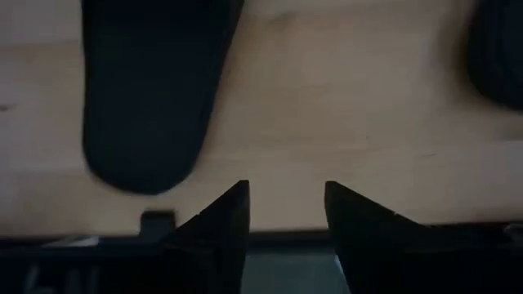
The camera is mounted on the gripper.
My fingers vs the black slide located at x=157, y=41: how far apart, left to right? Left: 8.4 cm.
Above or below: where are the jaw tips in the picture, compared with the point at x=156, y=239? Above.
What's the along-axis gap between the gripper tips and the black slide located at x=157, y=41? 9.9 cm.
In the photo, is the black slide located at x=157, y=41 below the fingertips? No.
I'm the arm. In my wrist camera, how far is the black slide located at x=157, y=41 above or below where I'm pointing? Up: 6.4 cm.
